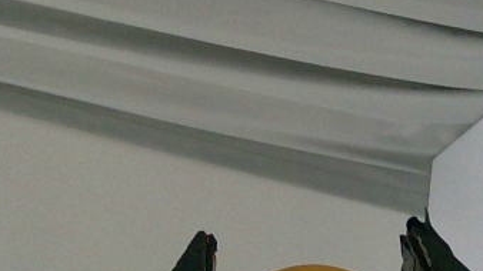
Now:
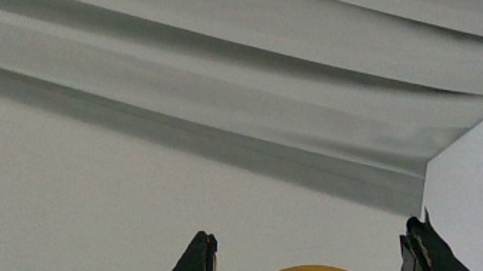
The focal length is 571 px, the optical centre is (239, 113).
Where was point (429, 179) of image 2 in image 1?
[434, 175]
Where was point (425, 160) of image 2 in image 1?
[430, 157]
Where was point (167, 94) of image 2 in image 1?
[169, 102]
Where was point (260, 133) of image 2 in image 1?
[263, 136]
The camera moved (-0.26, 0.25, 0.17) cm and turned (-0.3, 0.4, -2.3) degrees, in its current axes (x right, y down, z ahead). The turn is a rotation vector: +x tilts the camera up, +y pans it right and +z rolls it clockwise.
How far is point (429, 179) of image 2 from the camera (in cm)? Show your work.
Match in image 1: (434, 175)
Lens distortion: small
With the camera's turn undone = (434, 175) rotated by (0.3, -0.4, 2.3) degrees = (427, 180)
Disparity in x = 427 - 429 = -2 px, too small to triangulate
Depth ≈ 85.4 cm
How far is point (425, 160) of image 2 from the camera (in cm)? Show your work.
Match in image 1: (430, 157)
Lens distortion: small
With the camera's turn undone = (430, 157) rotated by (0.3, -0.4, 2.3) degrees = (424, 161)
Disparity in x = 424 - 425 = -1 px, too small to triangulate
Depth ≈ 86.3 cm
